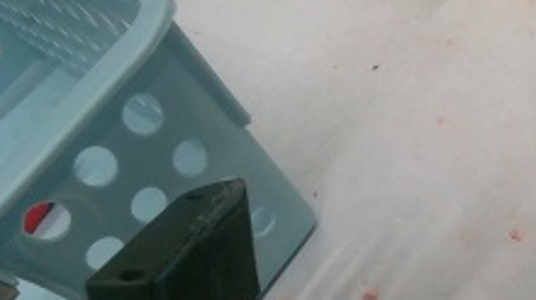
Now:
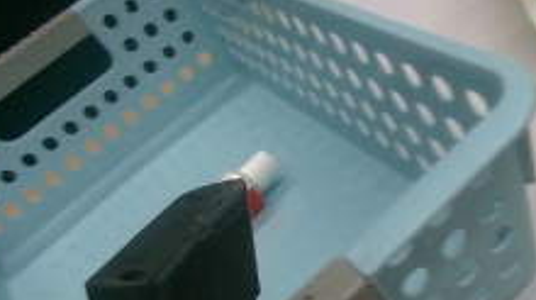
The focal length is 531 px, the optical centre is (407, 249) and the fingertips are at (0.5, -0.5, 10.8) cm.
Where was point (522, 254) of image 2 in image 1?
[279, 207]
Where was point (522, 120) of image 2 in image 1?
[149, 41]
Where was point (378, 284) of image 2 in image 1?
out of view
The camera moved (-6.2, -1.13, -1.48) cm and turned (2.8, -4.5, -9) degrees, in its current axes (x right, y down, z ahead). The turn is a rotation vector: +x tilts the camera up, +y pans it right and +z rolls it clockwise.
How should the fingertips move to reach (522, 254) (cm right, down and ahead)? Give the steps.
Match in image 1: (279, 207)
Lens distortion: small
With the camera's turn undone = (279, 207) rotated by (-2.8, 4.5, 9) degrees = (329, 217)
Parallax in x = 329 - 522 = -193 px
Pixels from centre = 329 - 407 = -78 px
Depth = (focal length * move right - pixels from centre * move ahead) / parallax = (531 * (-6.2) - (-78) * (-1.48)) / (-193) = (-3292.2 - 115.44) / (-193) = -3407.64 / (-193) = 17.7 cm
Right of the camera = (x - centre x) * depth / focal length = (522 - 407) * 17.7 / 531 = 3.8 cm
Down from the camera = (y - centre y) * depth / focal length = (254 - 249) * 17.7 / 531 = 0.2 cm
Offset = (right, down, depth) - fingertips = (3.8, 0.2, 17.7) - (0.5, -0.5, 10.8) = (3.3, 0.7, 6.9) cm
Is that point where the fingertips would close? no
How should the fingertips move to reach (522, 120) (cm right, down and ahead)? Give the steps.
Match in image 1: (149, 41)
Lens distortion: small
With the camera's turn undone = (149, 41) rotated by (-2.8, 4.5, 9) degrees = (234, 44)
Parallax in x = 234 - 522 = -288 px
Pixels from centre = 234 - 407 = -173 px
Depth = (focal length * move right - pixels from centre * move ahead) / parallax = (531 * (-6.2) - (-173) * (-1.48)) / (-288) = (-3292.2 - 256.04) / (-288) = -3548.24 / (-288) = 12.3 cm
Right of the camera = (x - centre x) * depth / focal length = (522 - 407) * 12.3 / 531 = 2.7 cm
Down from the camera = (y - centre y) * depth / focal length = (120 - 249) * 12.3 / 531 = -3.0 cm
Offset = (right, down, depth) - fingertips = (2.7, -3.0, 12.3) - (0.5, -0.5, 10.8) = (2.2, -2.5, 1.5) cm
Is that point where the fingertips would close? no
